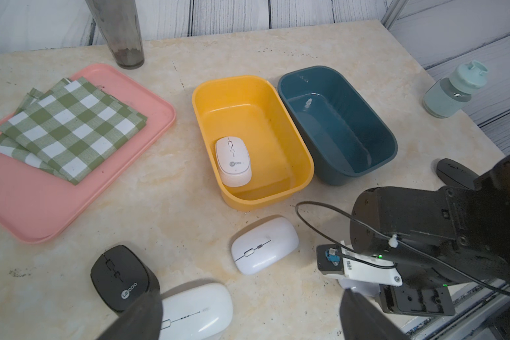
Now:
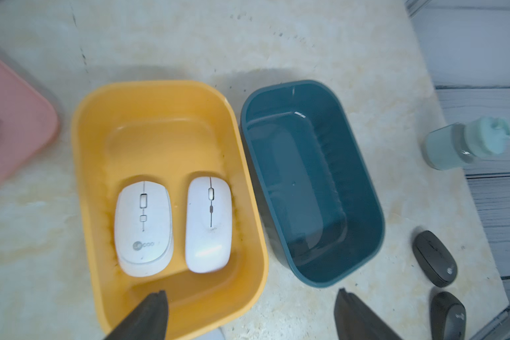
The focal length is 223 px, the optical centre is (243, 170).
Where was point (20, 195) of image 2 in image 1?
[161, 151]
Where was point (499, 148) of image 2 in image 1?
[481, 81]
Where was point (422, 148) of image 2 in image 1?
[424, 106]
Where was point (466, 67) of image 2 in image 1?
[443, 45]
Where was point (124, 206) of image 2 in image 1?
[220, 147]
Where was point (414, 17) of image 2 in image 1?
[391, 28]
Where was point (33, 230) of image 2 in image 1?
[169, 168]
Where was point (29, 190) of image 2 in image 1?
[165, 148]
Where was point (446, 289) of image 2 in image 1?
hidden
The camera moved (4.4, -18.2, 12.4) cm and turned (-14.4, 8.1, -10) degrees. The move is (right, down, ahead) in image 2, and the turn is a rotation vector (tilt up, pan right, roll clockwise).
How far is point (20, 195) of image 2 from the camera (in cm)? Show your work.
In image 1: (161, 151)
Lens distortion: small
With the camera's turn undone = (161, 151) rotated by (14.4, -8.1, 10) degrees = (127, 69)
Parallax in y = 69 - 195 = -126 px
Pixels from centre = 69 - 170 = -101 px
Depth = (focal length * move down - pixels from centre * move ahead) / parallax = (223 * (-18.2) - (-101) * 12.4) / (-126) = (-4058.6 - (-1252.4)) / (-126) = -2806.2 / (-126) = 22.3 cm
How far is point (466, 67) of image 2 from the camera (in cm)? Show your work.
In image 1: (443, 45)
Lens distortion: small, but non-square pixels can throw off triangulation
Depth by eye: about 50.8 cm
